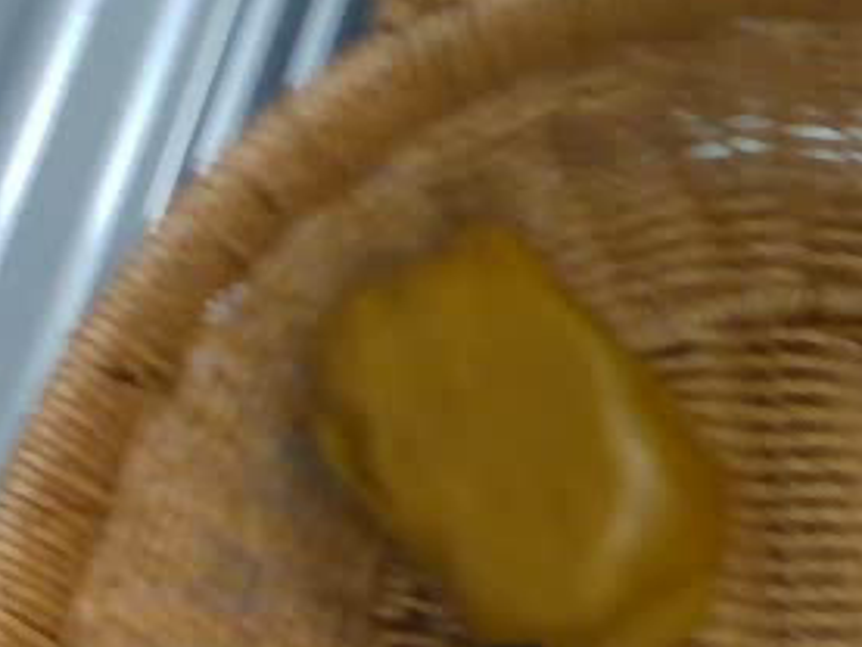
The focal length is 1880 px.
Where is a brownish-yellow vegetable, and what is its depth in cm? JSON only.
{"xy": [505, 440], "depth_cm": 32.3}
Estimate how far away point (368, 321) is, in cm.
33.5
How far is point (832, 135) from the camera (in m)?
0.356
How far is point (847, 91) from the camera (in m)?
0.348
